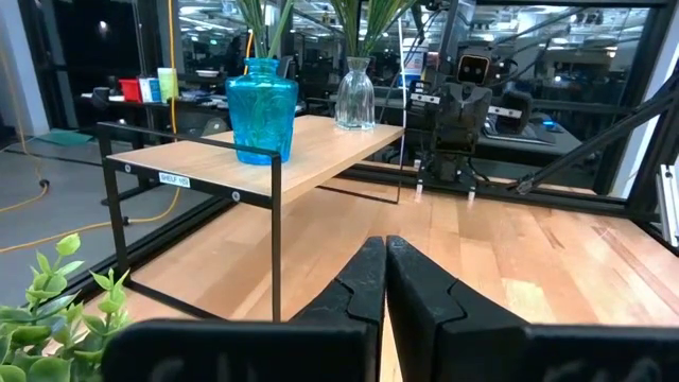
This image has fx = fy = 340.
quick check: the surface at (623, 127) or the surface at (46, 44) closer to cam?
surface at (623, 127)
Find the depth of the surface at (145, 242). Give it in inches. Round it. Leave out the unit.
17
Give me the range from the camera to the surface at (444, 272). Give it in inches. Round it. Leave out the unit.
3
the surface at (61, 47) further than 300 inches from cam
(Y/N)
N
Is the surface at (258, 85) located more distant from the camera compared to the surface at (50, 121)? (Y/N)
N
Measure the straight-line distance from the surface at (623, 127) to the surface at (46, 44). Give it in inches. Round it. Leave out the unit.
195
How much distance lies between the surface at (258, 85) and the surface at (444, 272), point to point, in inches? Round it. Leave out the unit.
11
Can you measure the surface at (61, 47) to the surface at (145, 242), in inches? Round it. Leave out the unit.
177
